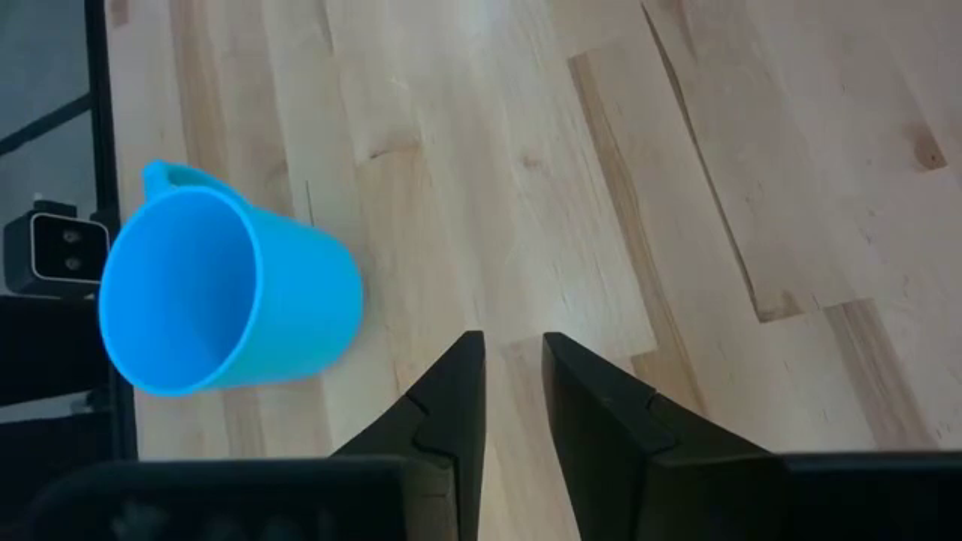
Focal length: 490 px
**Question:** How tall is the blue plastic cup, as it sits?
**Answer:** 9 cm.

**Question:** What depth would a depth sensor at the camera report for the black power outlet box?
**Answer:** 29 cm.

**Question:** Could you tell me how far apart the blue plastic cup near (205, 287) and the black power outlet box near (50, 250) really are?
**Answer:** 13 cm.

